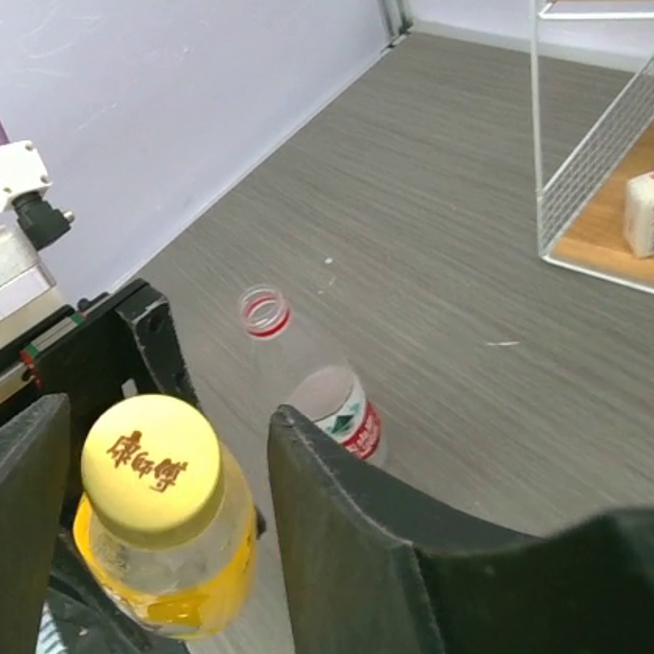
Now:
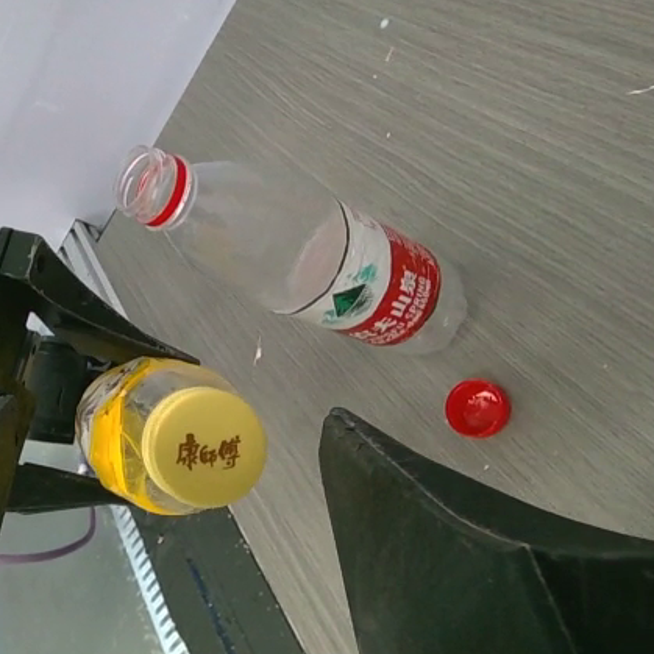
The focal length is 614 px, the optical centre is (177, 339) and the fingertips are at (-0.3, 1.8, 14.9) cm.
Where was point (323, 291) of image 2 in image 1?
[333, 411]
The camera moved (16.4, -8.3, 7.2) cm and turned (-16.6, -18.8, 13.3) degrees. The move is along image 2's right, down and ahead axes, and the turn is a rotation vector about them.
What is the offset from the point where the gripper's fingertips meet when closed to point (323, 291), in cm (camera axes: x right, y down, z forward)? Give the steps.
In image 1: (333, 411)
Lens distortion: small
With the camera's turn undone = (333, 411) rotated by (16.6, 18.8, -13.3) degrees = (574, 157)
Parallax in x = 574 - 323 = 251 px
Pixels from centre = 574 - 177 = 397 px
Depth = (focal length * move right - pixels from centre * move ahead) / parallax = (614 * 16.4 - 397 * 7.2) / 251 = (10069.6 - 2858.4) / 251 = 7211.2 / 251 = 28.7 cm
Right of the camera = (x - centre x) * depth / focal length = (323 - 177) * 28.7 / 614 = 6.8 cm
Down from the camera = (y - centre y) * depth / focal length = (291 - 339) * 28.7 / 614 = -2.2 cm
Offset = (right, down, depth) - fingertips = (6.8, -2.2, 28.7) - (-0.3, 1.8, 14.9) = (7.1, -4.0, 13.8) cm
Between the fingers? no
